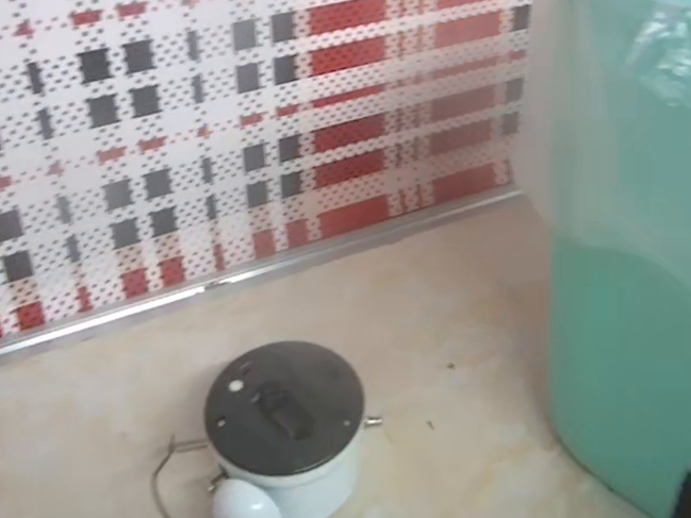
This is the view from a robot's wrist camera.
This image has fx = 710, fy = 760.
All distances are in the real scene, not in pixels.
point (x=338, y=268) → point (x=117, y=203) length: 17.7 cm
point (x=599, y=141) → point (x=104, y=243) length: 39.5 cm
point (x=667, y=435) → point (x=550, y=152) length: 13.8 cm
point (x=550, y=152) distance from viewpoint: 33.8 cm
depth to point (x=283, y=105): 56.7 cm
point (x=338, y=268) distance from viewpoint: 57.8 cm
